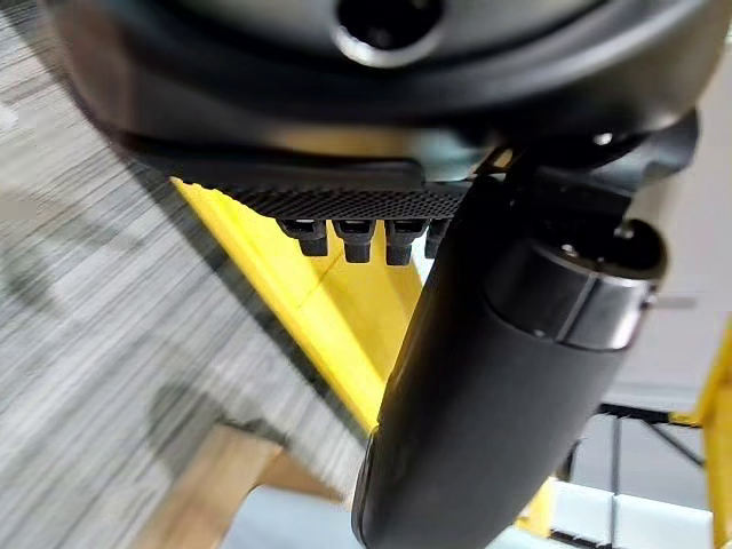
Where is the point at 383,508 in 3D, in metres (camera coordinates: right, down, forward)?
(0.000, 0.053, 0.084)

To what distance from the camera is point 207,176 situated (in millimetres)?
62

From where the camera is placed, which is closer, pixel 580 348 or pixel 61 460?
pixel 580 348

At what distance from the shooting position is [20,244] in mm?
461

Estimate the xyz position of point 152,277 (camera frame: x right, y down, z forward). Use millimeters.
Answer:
(-407, -17, 608)

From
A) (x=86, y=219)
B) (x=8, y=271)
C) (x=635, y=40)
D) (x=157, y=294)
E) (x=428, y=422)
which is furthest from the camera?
(x=157, y=294)

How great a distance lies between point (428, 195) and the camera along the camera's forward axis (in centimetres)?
8.3

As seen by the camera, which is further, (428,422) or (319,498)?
(319,498)

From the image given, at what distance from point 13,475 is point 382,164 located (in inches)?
28.08

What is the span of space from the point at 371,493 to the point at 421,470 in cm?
2.2

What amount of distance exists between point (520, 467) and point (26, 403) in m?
0.677

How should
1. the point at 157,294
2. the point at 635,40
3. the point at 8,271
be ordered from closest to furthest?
the point at 635,40, the point at 8,271, the point at 157,294

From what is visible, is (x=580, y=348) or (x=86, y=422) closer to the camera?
(x=580, y=348)

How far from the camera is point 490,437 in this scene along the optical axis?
6.6cm

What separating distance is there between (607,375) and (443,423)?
0.030 metres

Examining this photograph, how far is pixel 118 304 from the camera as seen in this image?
0.566 m

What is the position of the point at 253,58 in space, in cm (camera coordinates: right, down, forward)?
(-1.6, -2.8, 4.3)

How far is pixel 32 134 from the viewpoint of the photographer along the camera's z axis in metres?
0.464

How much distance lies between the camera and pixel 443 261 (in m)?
0.066

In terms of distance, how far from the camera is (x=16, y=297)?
1.510ft

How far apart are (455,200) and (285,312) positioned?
1.932ft

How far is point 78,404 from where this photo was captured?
52.8 centimetres

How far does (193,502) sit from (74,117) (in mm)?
634
